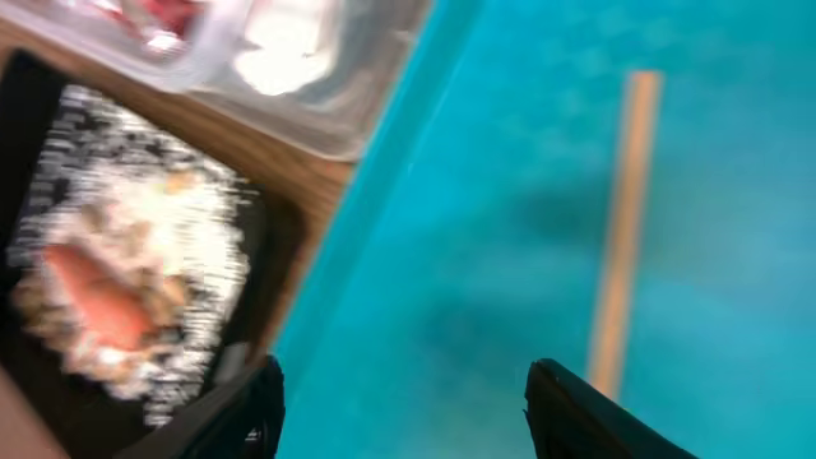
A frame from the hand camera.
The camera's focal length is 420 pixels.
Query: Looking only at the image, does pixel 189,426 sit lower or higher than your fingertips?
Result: Lower
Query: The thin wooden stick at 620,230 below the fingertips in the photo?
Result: No
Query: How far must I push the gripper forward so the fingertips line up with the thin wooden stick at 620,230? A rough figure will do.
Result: 0.07 m
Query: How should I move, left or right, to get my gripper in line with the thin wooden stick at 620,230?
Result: Right
